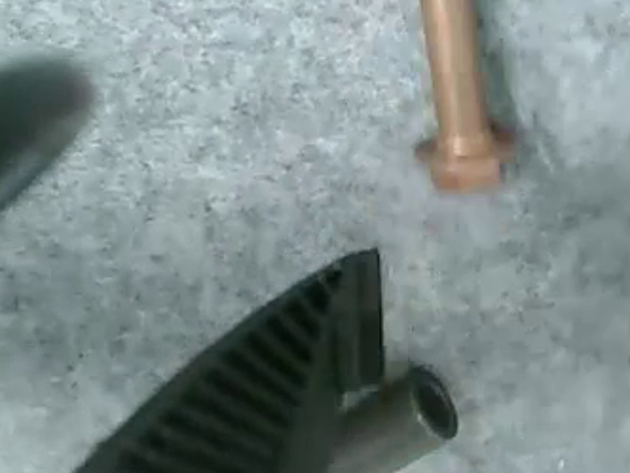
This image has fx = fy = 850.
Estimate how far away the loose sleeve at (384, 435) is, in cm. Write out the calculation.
True size ≈ 1.9 cm
Edge pixels: (358, 399), (407, 467)
Size in pixels = √((407 - 358)² + (467 - 399)²) = 84 px
Depth = focal length · true size / size in pixels = 850 · 1.9 / 84 = 19.2 cm
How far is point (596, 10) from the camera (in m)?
0.166
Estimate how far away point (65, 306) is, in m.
0.205
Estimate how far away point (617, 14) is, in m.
0.166
